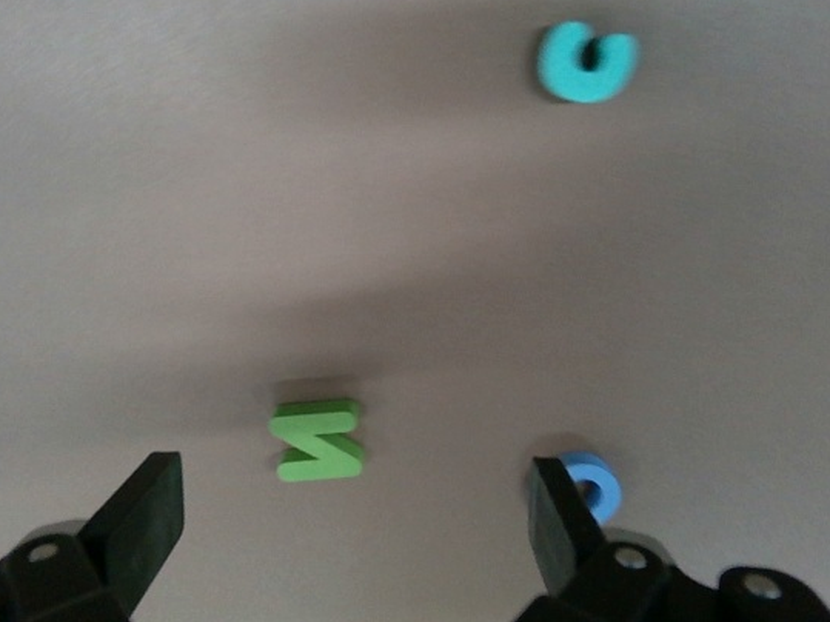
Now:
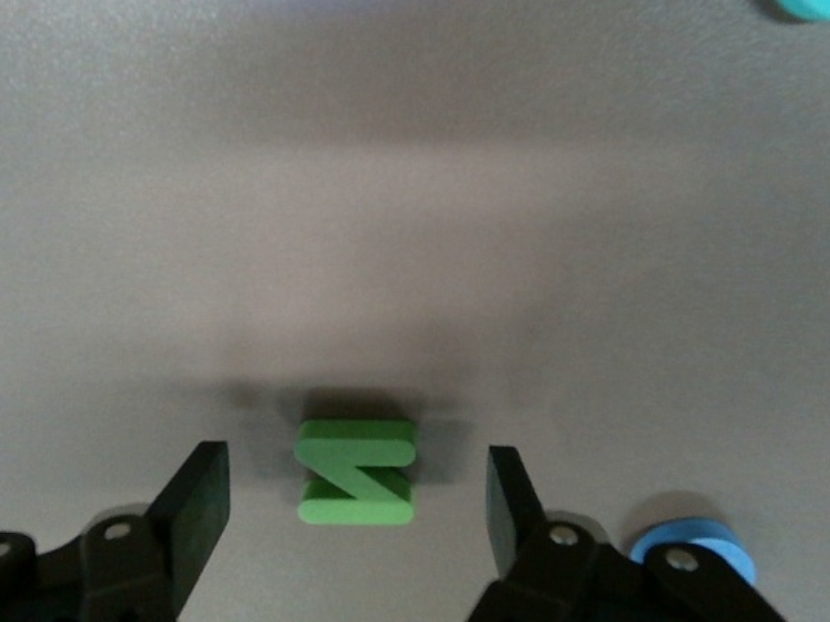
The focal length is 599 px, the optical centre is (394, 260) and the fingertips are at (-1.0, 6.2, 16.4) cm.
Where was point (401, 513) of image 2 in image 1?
[352, 467]
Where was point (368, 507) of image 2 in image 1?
[328, 465]
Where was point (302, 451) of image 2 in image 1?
[273, 427]
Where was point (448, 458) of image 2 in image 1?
[383, 420]
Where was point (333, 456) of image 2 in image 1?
[297, 428]
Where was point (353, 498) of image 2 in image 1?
[316, 459]
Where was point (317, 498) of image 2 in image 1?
[289, 461]
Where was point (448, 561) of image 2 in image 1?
[396, 501]
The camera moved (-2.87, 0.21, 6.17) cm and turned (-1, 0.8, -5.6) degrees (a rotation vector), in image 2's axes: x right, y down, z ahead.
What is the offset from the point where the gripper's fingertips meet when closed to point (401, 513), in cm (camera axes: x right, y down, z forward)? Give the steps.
In image 1: (352, 467)
Lens distortion: small
Corrected for the turn = (352, 467) rotated by (1, -0.8, 5.6) degrees = (324, 450)
Parallax in x = 324 - 401 = -77 px
Pixels from centre = 324 - 394 = -70 px
Depth = (focal length · move right - pixels from centre · move ahead) / parallax = (599 · (-2.87) - (-70) · 6.17) / (-77) = (-1719.13 - (-431.9)) / (-77) = -1287.23 / (-77) = 16.7 cm
Right of the camera = (x - centre x) · depth / focal length = (401 - 394) · 16.7 / 599 = 0.2 cm
Down from the camera = (y - centre y) · depth / focal length = (513 - 260) · 16.7 / 599 = 7.1 cm
From the fingertips = (right, down, depth) - fingertips = (0.2, 7.1, 16.7) - (-1.0, 6.2, 16.4) = (1.2, 0.9, 0.3) cm
Between the fingers? yes
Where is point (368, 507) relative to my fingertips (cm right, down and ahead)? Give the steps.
In image 1: (328, 465)
Lens distortion: small
Corrected for the turn = (328, 465) rotated by (1, -0.8, 5.6) degrees = (301, 446)
Parallax in x = 301 - 368 = -67 px
Pixels from centre = 301 - 394 = -93 px
Depth = (focal length · move right - pixels from centre · move ahead) / parallax = (599 · (-2.87) - (-93) · 6.17) / (-67) = (-1719.13 - (-573.81)) / (-67) = -1145.32 / (-67) = 17.1 cm
Right of the camera = (x - centre x) · depth / focal length = (368 - 394) · 17.1 / 599 = -0.7 cm
Down from the camera = (y - centre y) · depth / focal length = (507 - 260) · 17.1 / 599 = 7.1 cm
From the fingertips = (right, down, depth) - fingertips = (-0.7, 7.1, 17.1) - (-1.0, 6.2, 16.4) = (0.3, 0.9, 0.7) cm
Between the fingers? maybe
